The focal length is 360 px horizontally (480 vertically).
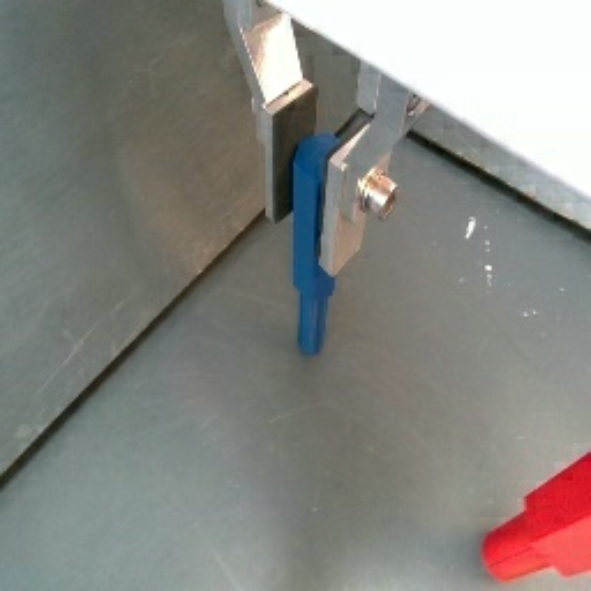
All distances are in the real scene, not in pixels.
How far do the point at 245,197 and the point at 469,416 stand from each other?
16.9 centimetres

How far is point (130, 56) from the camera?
0.675 ft

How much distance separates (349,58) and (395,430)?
225 mm

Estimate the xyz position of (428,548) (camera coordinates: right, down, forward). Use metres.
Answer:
(0.063, 0.085, 0.163)

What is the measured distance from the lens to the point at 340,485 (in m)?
0.176

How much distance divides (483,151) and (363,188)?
0.200m

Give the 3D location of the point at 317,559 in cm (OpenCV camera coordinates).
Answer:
(1.3, 8.9, 16.2)

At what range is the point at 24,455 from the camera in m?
0.187

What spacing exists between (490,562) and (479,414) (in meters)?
0.055

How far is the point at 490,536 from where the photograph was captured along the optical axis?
158 mm

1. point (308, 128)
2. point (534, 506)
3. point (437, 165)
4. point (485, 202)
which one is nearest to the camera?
point (534, 506)

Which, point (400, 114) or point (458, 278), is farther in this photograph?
point (458, 278)

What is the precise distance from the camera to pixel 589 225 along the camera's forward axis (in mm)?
236

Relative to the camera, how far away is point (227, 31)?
239mm

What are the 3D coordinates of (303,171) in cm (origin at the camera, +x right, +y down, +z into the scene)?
(0.6, -3.8, 14.4)

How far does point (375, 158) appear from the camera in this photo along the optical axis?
0.110 m

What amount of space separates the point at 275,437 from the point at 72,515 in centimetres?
10.2

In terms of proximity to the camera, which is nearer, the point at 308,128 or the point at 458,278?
the point at 308,128

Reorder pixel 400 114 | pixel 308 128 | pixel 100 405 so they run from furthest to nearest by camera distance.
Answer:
1. pixel 100 405
2. pixel 308 128
3. pixel 400 114

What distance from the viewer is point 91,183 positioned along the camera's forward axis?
195 mm

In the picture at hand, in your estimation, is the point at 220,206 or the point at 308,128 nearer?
the point at 308,128

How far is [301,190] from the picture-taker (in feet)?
0.490

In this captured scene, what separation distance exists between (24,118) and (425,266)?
0.771ft
